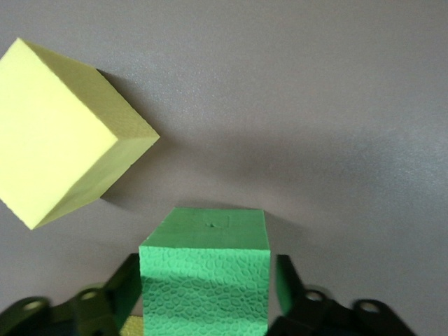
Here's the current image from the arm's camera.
Is the x-value of the green cube at column 205, row 274 larger than that of the yellow cube at column 59, row 132 in the image? Answer: yes
Rotate the picture 90 degrees anticlockwise: which edge, top or bottom, is the yellow cube at column 59, row 132 now closer to? Answer: bottom
